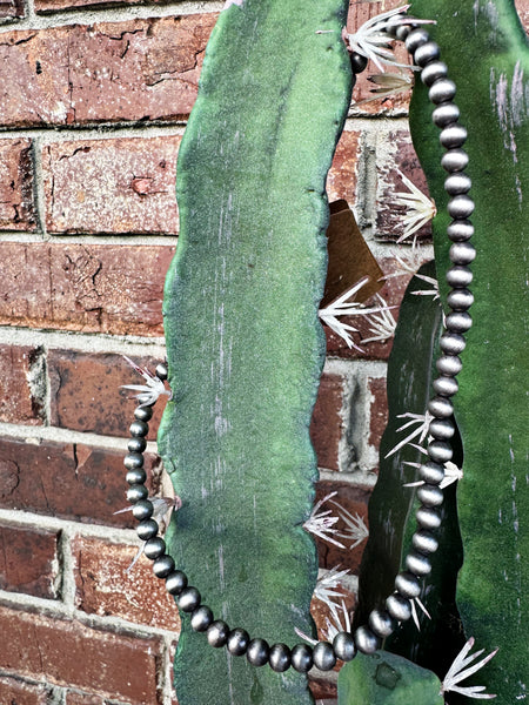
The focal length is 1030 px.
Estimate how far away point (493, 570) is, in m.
0.463
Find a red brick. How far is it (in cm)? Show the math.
Location: (112, 186)
Opposite edges: (45, 187), (174, 185)
Size in pixels = sqrt((174 - 45)^2 + (187 - 185)^2) = 129 px
Physical size: about 8.5 cm
Depth = focal length * physical size / size in pixels = 1030 * 8.5 / 129 = 67.9 cm
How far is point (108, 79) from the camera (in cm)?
66.6
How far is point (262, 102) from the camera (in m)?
0.456
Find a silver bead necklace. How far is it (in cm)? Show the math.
Location: (435, 427)
Opposite edges: (261, 662), (454, 84)
Size in pixels = sqrt((454 - 261)^2 + (662 - 84)^2) = 609 px
Physical size: about 26.1 cm
Depth = focal length * physical size / size in pixels = 1030 * 26.1 / 609 = 44.1 cm
